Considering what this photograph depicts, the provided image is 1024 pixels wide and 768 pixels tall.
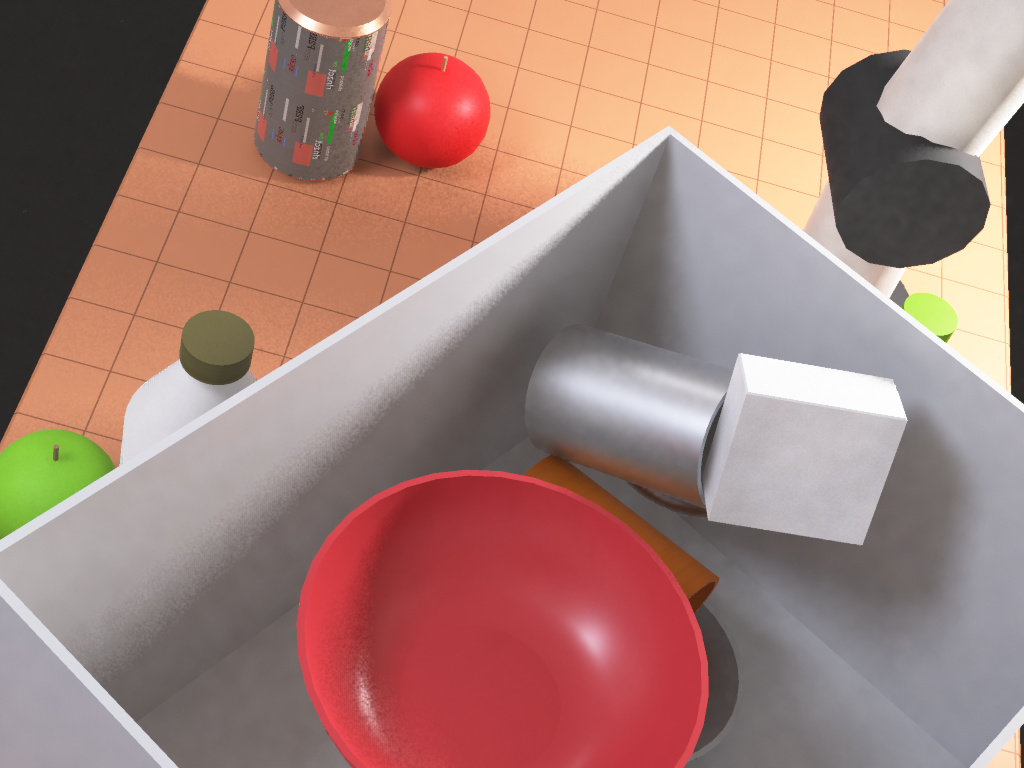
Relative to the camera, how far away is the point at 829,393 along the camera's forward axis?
786mm

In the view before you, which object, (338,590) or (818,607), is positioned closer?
(338,590)

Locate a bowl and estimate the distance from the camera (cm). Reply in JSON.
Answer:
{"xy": [498, 632], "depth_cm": 76.4}

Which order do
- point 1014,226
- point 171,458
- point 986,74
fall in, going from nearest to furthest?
point 171,458, point 986,74, point 1014,226

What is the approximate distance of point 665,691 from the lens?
0.74 m

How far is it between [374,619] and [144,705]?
0.16 meters

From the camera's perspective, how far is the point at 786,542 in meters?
0.94

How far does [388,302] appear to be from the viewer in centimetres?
75.2

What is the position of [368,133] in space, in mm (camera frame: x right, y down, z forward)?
(-91, -158, 1138)

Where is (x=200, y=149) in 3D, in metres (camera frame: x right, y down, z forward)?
(-0.190, -0.143, 1.096)

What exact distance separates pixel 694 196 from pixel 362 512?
24.9 centimetres

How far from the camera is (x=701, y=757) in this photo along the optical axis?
901mm

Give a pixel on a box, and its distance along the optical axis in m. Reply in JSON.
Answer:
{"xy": [802, 449], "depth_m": 0.788}

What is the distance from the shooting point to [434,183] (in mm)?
1123

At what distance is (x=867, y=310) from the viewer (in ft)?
2.72

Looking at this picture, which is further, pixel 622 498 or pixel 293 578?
pixel 622 498

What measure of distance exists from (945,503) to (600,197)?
0.22 metres

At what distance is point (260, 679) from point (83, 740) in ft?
0.78

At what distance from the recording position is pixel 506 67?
1209 mm
